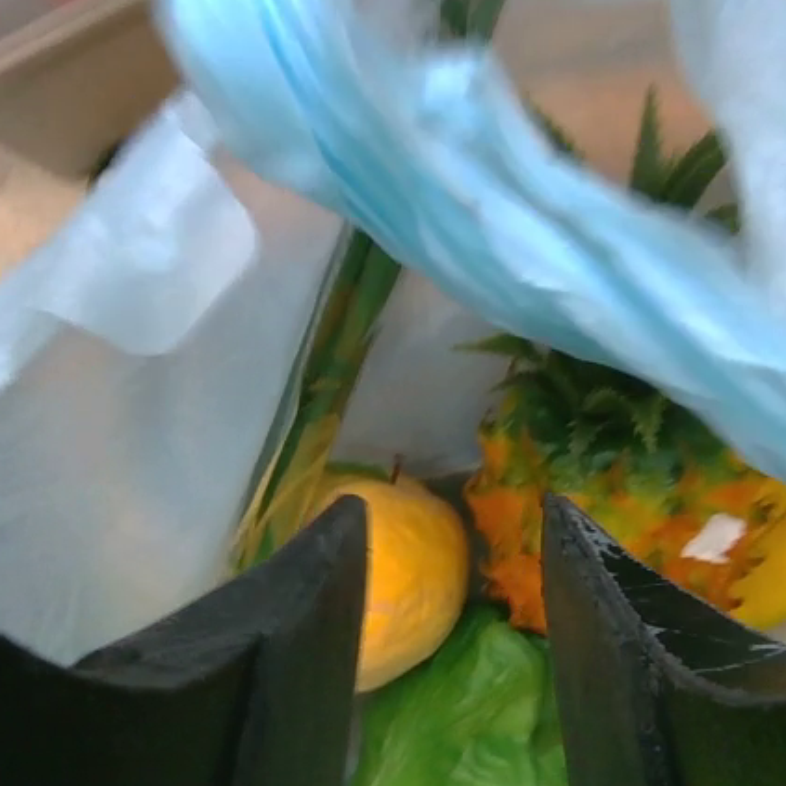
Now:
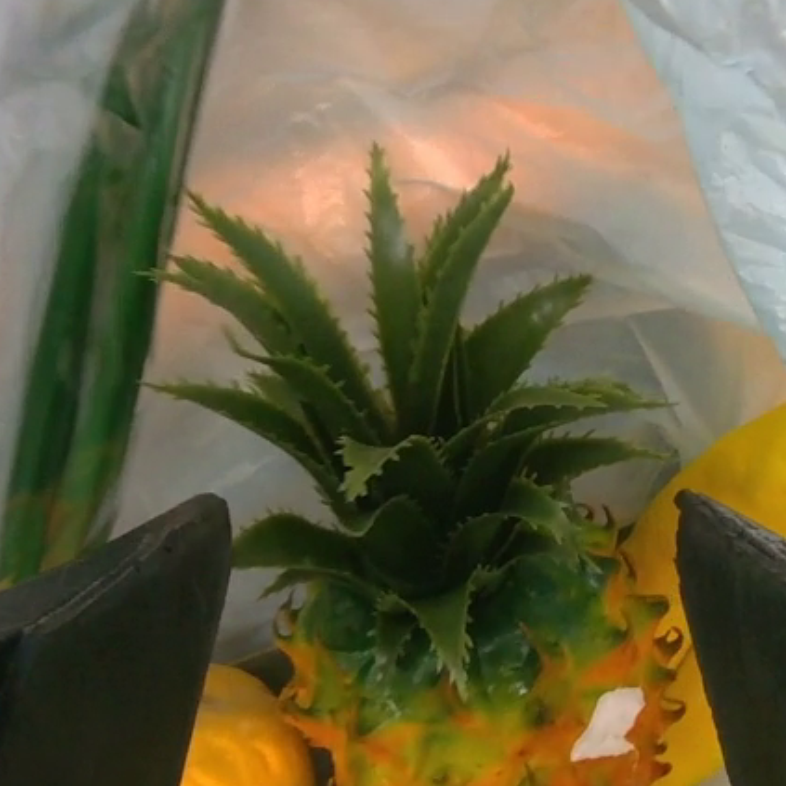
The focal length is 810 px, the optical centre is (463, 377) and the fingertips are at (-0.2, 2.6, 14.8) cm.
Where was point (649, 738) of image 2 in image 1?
[742, 559]
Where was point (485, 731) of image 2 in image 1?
[633, 510]
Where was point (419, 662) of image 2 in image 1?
[601, 451]
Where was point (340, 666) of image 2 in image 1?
[534, 451]
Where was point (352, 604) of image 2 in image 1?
[547, 414]
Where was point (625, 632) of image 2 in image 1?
[740, 474]
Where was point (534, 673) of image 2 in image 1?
[676, 478]
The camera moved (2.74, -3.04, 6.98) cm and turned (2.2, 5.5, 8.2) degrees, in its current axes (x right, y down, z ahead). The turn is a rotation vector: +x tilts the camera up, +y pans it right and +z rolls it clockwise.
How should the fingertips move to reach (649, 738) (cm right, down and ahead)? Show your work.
In image 1: (742, 559)
Lens distortion: small
With the camera's turn undone = (742, 559) rotated by (-2.2, -5.5, -8.2) degrees = (684, 551)
Shift in y = 551 - 738 = -187 px
Pixels from centre = 551 - 377 = 174 px
Depth = (focal length * move down - pixels from centre * move ahead) / shift = (810 * (-3.04) - 174 * 6.98) / (-187) = (-2462.4 - 1214.52) / (-187) = -3676.92 / (-187) = 19.7 cm
Right of the camera = (x - centre x) * depth / focal length = (649 - 463) * 19.7 / 810 = 4.5 cm
Down from the camera = (y - centre y) * depth / focal length = (738 - 377) * 19.7 / 810 = 8.8 cm
Offset = (right, down, depth) - fingertips = (4.5, 8.8, 19.7) - (-0.2, 2.6, 14.8) = (4.7, 6.2, 4.9) cm
If I closed now, would that point be between the fingertips? no
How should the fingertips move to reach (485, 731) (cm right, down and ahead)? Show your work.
In image 1: (633, 510)
Lens distortion: small
With the camera's turn undone = (633, 510) rotated by (-2.2, -5.5, -8.2) degrees = (573, 520)
Shift in y = 520 - 731 = -211 px
Pixels from centre = 520 - 377 = 143 px
Depth = (focal length * move down - pixels from centre * move ahead) / shift = (810 * (-3.04) - 143 * 6.98) / (-211) = (-2462.4 - 998.14) / (-211) = -3460.54 / (-211) = 16.4 cm
Right of the camera = (x - centre x) * depth / focal length = (485 - 463) * 16.4 / 810 = 0.4 cm
Down from the camera = (y - centre y) * depth / focal length = (731 - 377) * 16.4 / 810 = 7.2 cm
Offset = (right, down, depth) - fingertips = (0.4, 7.2, 16.4) - (-0.2, 2.6, 14.8) = (0.6, 4.6, 1.6) cm
If I closed now, would that point be between the fingertips? no
